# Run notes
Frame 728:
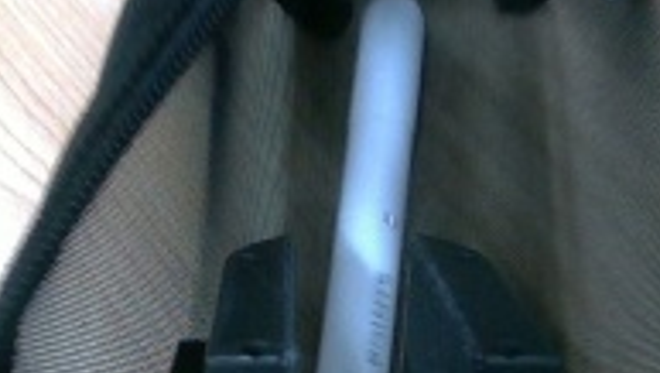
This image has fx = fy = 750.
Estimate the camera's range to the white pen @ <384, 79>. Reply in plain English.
Close to 5.6 inches.
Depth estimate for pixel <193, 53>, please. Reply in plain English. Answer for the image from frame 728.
Around 3.2 inches.
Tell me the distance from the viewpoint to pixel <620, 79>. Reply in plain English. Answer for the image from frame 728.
Maybe 6.2 inches.
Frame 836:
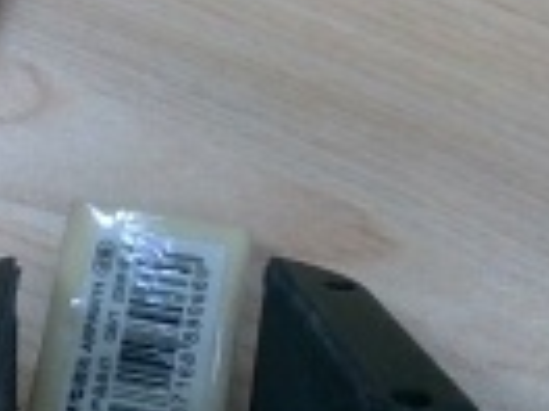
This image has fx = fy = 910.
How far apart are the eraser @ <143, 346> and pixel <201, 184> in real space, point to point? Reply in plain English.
Best guess: 1.2 inches.
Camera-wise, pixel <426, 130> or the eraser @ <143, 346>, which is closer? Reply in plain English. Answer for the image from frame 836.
The closer one is the eraser @ <143, 346>.
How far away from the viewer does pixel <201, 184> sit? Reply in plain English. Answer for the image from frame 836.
5.0 inches from the camera.
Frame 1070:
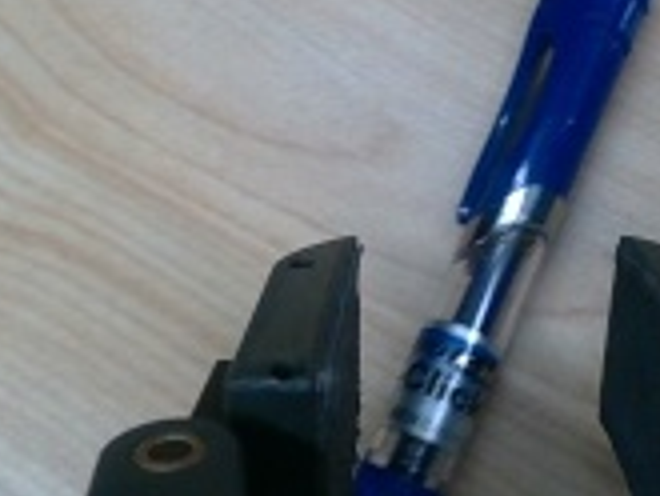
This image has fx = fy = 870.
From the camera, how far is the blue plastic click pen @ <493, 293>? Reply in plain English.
Its depth is about 4.5 inches.
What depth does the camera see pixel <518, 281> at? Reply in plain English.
Somewhere near 4.6 inches.
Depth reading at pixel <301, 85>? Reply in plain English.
Close to 5.6 inches.
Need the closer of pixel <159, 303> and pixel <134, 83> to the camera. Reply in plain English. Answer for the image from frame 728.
I'd say pixel <134, 83>.
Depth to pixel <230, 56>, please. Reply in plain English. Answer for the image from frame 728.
6.4 inches.
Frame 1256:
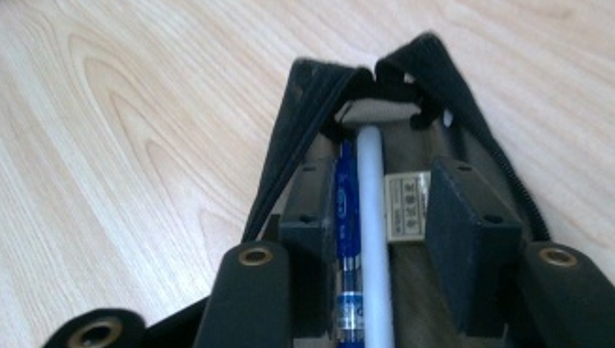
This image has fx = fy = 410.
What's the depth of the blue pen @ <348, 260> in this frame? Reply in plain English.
The depth is 7.3 inches.
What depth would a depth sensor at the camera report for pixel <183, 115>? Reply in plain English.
9.8 inches from the camera.
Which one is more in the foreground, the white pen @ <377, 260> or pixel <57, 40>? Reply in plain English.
The white pen @ <377, 260>, I think.
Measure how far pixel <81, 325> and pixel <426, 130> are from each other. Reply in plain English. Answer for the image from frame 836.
~2.3 inches
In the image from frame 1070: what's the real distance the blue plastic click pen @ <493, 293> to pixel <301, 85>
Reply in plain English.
Roughly 2.0 inches in a straight line.
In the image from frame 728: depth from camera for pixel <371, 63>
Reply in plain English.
Depth: 5.7 inches.
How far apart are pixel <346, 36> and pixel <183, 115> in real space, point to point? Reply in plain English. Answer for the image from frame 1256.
I get 4.3 inches.
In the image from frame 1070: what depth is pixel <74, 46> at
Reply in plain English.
About 6.0 inches from the camera.
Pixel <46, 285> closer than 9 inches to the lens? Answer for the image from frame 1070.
yes
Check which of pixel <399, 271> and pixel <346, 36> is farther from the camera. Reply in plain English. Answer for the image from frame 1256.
Pixel <346, 36> sits farther back.
